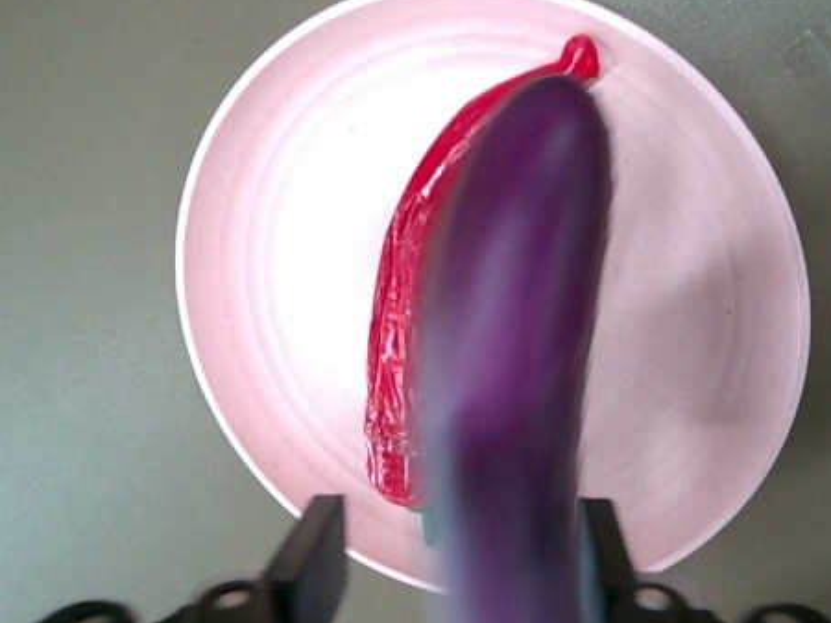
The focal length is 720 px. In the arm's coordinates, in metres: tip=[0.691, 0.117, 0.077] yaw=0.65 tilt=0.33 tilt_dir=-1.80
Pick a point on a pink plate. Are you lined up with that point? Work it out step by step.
Pink plate: at (309, 152)
Where the gripper would land: (461, 534)
Offset right in the image ≈ -0.073 m
Offset up in the image ≈ 0.076 m
Image right, in the arm's axes = (cos(yaw), sin(yaw)) = (cos(0.65), sin(0.65)) = (0.796, 0.605)
Image up, in the arm's axes = (-sin(yaw), cos(yaw)) = (-0.605, 0.796)
Move = offset right · image right + offset up · image up = -0.073 · (0.796, 0.605) + 0.076 · (-0.605, 0.796) = (-0.104, 0.016) m
New position = tip + move = (0.691, 0.117) + (-0.104, 0.016) = (0.587, 0.133) m
Length of the move = √((-0.104)² + 0.016²) = 0.105 m
Lined up (within 0.02 m)? 0.105 ≥ 0.02, so no
